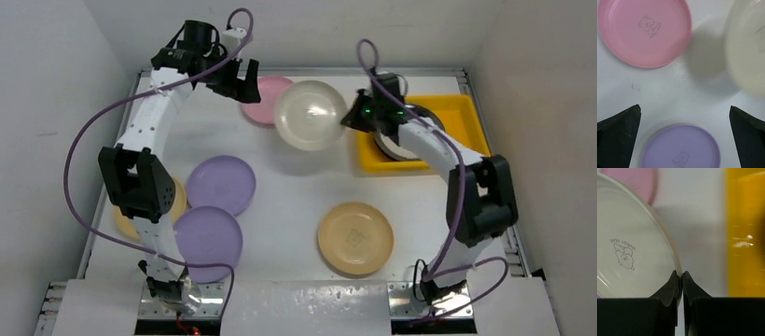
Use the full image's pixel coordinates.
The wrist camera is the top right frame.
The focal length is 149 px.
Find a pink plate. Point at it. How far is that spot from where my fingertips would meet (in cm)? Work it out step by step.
Where the fingertips would meet: pixel (686, 109), depth ≈ 14.9 cm
Pink plate: pixel (644, 32), depth ≈ 33.8 cm
Ahead = object depth - fingertip depth = 33.8 - 14.9 = 18.9 cm
Right of the fingertips ≈ -10.5 cm
Down from the fingertips ≈ -15.3 cm
Distance = √(ahead² + right² + down²) = √(18.9² + (-10.5)² + (-15.3)²) = 26.5 cm
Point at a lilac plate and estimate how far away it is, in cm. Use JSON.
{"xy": [680, 153], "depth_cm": 37.9}
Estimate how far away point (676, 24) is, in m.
0.349
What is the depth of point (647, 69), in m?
0.349
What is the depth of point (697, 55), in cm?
36.9
